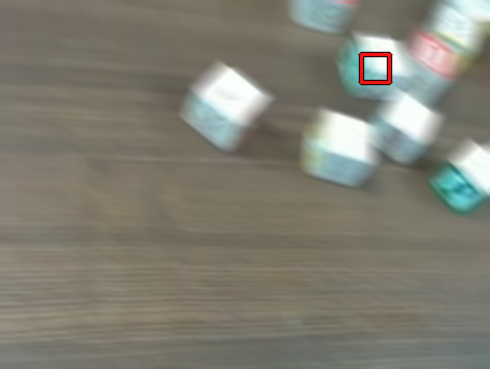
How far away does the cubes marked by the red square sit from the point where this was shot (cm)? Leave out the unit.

43.2

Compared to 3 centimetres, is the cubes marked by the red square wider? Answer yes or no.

Yes.

